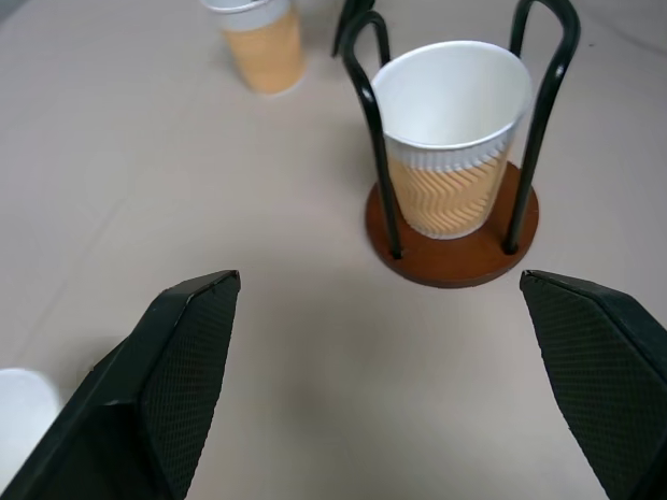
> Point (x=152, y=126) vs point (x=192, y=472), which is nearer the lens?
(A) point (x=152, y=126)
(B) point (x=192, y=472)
B
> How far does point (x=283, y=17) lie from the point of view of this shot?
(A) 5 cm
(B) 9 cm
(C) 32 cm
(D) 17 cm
C
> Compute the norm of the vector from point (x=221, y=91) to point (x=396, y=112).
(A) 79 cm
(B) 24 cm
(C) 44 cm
B
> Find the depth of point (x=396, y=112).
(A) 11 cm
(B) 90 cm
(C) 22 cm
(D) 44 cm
C
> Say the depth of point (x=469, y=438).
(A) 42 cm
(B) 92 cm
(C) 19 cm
C
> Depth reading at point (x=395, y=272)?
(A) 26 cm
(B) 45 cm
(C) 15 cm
A
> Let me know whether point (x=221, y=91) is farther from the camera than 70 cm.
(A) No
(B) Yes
A
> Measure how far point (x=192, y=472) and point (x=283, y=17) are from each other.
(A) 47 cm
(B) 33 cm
B
